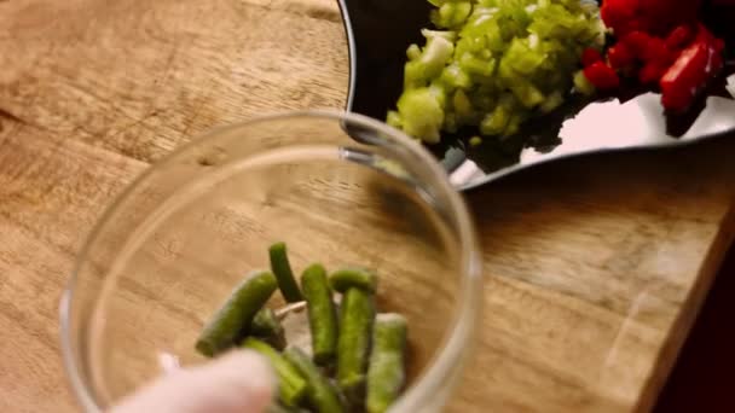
the chopped red pepper @ (690, 71) distance from viewpoint (millimeters) = 396
Euclidean the chopped red pepper @ (690, 71)–the green bean @ (354, 342) (millimeters) = 122
distance the point at (202, 17) to the point at (337, 257) (millimeters) = 126
camera-to-green bean @ (354, 342) distance (millimeters) = 368
sensor-to-point at (237, 173) distance (millimeters) = 397
